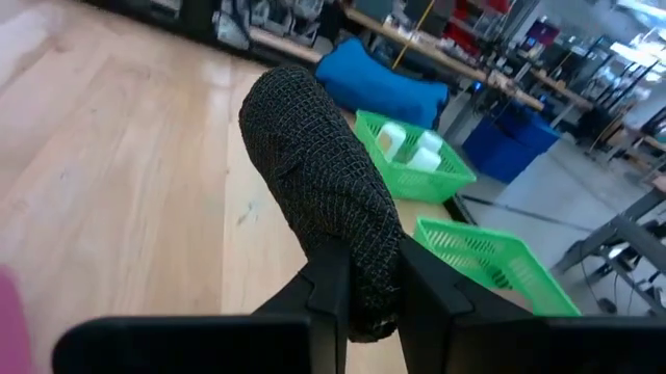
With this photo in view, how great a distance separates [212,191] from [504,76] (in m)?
2.980

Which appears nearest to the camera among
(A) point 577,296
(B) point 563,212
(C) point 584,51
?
(A) point 577,296

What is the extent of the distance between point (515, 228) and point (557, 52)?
12.164ft

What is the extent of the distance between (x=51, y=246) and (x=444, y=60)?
2.449 metres

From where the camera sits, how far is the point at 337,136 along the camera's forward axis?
0.372ft

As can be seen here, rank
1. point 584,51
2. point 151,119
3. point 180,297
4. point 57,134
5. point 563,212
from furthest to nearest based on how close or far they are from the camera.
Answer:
point 584,51 > point 563,212 > point 151,119 > point 57,134 > point 180,297

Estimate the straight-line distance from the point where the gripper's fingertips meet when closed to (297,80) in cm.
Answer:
6.8

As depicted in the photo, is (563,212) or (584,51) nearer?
(563,212)

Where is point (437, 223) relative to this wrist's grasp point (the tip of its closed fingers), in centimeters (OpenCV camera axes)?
(8.8, 1.6, 21.1)

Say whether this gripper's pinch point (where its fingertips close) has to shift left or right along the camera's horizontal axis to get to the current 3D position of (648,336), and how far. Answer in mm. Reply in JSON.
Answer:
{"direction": "right", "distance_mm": 21}

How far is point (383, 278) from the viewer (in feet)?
0.284

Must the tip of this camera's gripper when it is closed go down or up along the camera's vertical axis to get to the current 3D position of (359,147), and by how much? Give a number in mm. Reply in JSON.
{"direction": "up", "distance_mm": 33}

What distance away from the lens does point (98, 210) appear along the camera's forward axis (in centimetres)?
24.1

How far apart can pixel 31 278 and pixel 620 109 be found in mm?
6315

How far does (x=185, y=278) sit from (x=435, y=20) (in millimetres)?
3121

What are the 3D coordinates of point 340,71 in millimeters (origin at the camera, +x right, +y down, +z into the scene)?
(10, -193, 552)

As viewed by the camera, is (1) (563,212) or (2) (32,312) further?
(1) (563,212)

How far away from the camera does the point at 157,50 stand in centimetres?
45.6

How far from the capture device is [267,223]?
30.6 cm

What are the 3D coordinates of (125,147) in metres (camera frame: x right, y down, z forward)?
(-0.188, -0.037, 0.298)

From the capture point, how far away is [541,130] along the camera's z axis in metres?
2.817

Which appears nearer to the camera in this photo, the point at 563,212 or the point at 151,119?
the point at 151,119

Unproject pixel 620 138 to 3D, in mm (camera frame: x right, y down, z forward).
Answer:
(4128, -716, 4801)

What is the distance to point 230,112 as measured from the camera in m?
0.418

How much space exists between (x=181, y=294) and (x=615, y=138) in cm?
627.2

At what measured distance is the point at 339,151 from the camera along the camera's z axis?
109mm

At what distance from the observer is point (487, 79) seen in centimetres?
241.5
